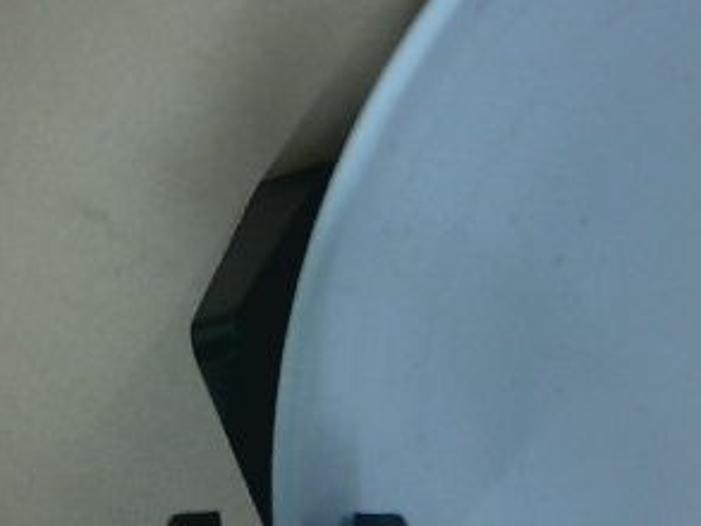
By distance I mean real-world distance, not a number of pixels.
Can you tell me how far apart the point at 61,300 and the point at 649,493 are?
0.400 feet

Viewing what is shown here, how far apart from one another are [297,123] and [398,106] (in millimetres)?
50

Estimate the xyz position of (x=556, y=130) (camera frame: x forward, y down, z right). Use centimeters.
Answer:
(18.8, -2.2, 3.4)

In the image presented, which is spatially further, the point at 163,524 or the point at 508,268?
the point at 163,524

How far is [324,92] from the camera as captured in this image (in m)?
0.22

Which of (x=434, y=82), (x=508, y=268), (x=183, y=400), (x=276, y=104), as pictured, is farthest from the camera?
(x=183, y=400)

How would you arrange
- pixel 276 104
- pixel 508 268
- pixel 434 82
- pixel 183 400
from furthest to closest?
pixel 183 400 > pixel 276 104 > pixel 508 268 > pixel 434 82

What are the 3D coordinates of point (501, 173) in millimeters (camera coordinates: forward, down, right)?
(188, -15, 25)

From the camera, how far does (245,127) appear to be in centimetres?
22.0

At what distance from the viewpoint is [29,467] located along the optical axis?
0.818 feet

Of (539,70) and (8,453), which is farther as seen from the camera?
(8,453)

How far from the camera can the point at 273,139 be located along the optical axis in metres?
0.22

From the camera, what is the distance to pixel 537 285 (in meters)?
0.20

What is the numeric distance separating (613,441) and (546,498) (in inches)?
0.63

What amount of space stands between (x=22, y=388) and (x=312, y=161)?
8.4 cm

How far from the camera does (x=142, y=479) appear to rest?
0.25 m

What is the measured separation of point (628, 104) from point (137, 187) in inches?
3.79

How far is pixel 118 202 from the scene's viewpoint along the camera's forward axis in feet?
0.74

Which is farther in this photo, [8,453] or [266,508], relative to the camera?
[8,453]

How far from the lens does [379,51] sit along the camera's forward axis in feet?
0.70

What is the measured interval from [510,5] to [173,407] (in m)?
0.12

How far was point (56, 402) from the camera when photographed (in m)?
0.24

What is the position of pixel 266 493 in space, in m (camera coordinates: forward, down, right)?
(0.180, 0.037, -0.014)
